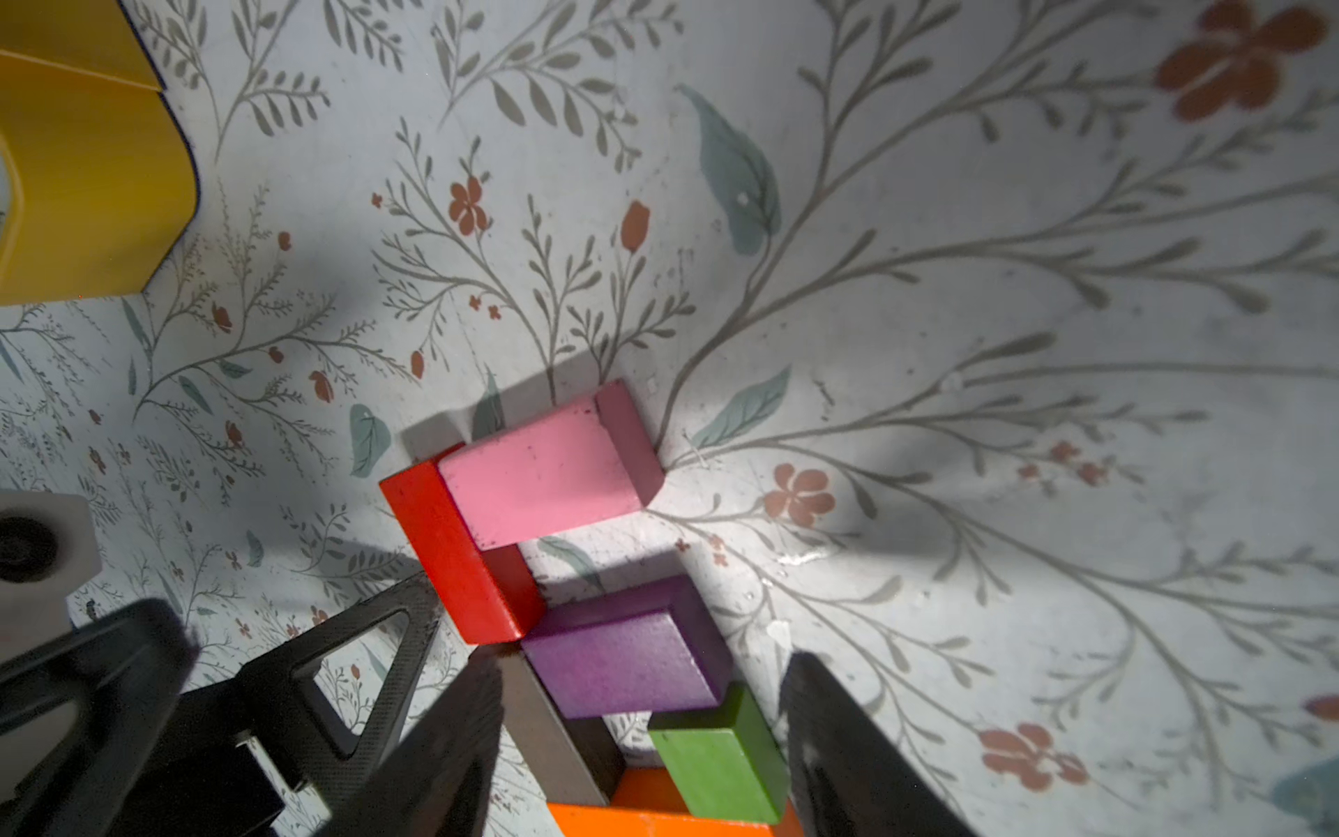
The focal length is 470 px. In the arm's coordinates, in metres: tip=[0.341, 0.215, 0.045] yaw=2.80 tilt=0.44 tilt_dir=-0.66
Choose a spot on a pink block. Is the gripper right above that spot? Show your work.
Pink block: at (565, 472)
Where the gripper would land: (710, 564)
Offset right in the picture ≈ -0.034 m
Offset up in the picture ≈ 0.027 m
Picture right, in the arm's axes = (cos(yaw), sin(yaw)) = (cos(2.80), sin(2.80)) = (-0.942, 0.335)
Picture up, in the arm's axes = (-sin(yaw), cos(yaw)) = (-0.335, -0.942)
Move = offset right * picture right + offset up * picture up = -0.034 * (-0.942, 0.335) + 0.027 * (-0.335, -0.942) = (0.023, -0.037) m
Target = tip + move = (0.341, 0.215) + (0.023, -0.037) = (0.364, 0.178) m
Distance to move = sqrt(0.023^2 + (-0.037)^2) = 0.044 m
Lined up (within 0.02 m)? 0.044 >= 0.02, so no
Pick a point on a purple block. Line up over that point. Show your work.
Purple block: at (625, 652)
Where the gripper would land: (710, 564)
Offset right in the picture ≈ -0.020 m
Offset up in the picture ≈ -0.024 m
Picture right, in the arm's axes = (cos(yaw), sin(yaw)) = (cos(2.80), sin(2.80)) = (-0.942, 0.335)
Picture up, in the arm's axes = (-sin(yaw), cos(yaw)) = (-0.335, -0.942)
Move = offset right * picture right + offset up * picture up = -0.020 * (-0.942, 0.335) + (-0.024) * (-0.335, -0.942) = (0.027, 0.016) m
Target = tip + move = (0.341, 0.215) + (0.027, 0.016) = (0.368, 0.231) m
Distance to move = sqrt(0.027^2 + 0.016^2) = 0.031 m
Already lined up (within 0.02 m)? 0.031 >= 0.02, so no
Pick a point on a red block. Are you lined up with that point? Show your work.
Red block: at (485, 582)
Where the gripper would land: (710, 564)
Offset right in the picture ≈ -0.067 m
Offset up in the picture ≈ -0.017 m
Picture right, in the arm's axes = (cos(yaw), sin(yaw)) = (cos(2.80), sin(2.80)) = (-0.942, 0.335)
Picture up, in the arm's axes = (-sin(yaw), cos(yaw)) = (-0.335, -0.942)
Move = offset right * picture right + offset up * picture up = -0.067 * (-0.942, 0.335) + (-0.017) * (-0.335, -0.942) = (0.069, -0.006) m
Target = tip + move = (0.341, 0.215) + (0.069, -0.006) = (0.410, 0.209) m
Distance to move = sqrt(0.069^2 + (-0.006)^2) = 0.069 m
Lined up (within 0.02 m)? 0.069 >= 0.02, so no
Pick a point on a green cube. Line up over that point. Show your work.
Green cube: at (718, 748)
Where the gripper would land: (710, 564)
Offset right in the picture ≈ 0.009 m
Offset up in the picture ≈ -0.043 m
Picture right, in the arm's axes = (cos(yaw), sin(yaw)) = (cos(2.80), sin(2.80)) = (-0.942, 0.335)
Picture up, in the arm's axes = (-sin(yaw), cos(yaw)) = (-0.335, -0.942)
Move = offset right * picture right + offset up * picture up = 0.009 * (-0.942, 0.335) + (-0.043) * (-0.335, -0.942) = (0.006, 0.044) m
Target = tip + move = (0.341, 0.215) + (0.006, 0.044) = (0.347, 0.259) m
Distance to move = sqrt(0.006^2 + 0.044^2) = 0.044 m
Already lined up (within 0.02 m)? 0.044 >= 0.02, so no
